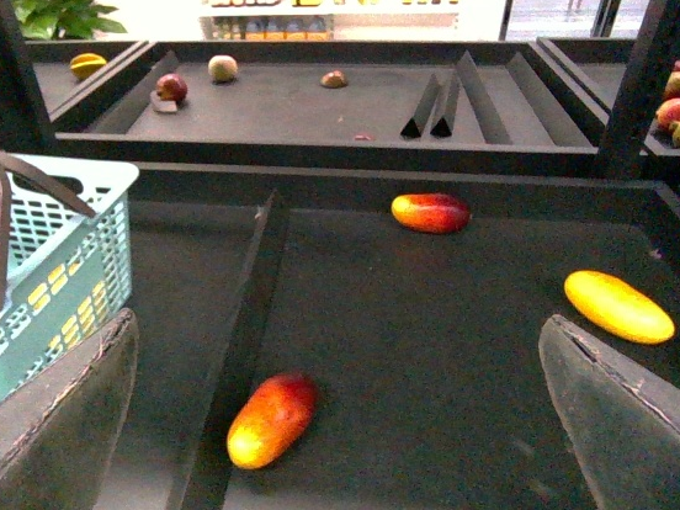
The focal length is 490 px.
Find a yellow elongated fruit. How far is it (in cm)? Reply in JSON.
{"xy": [619, 307], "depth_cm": 59.6}
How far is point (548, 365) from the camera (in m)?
0.098
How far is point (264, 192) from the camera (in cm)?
88.8
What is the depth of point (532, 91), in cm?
127.6
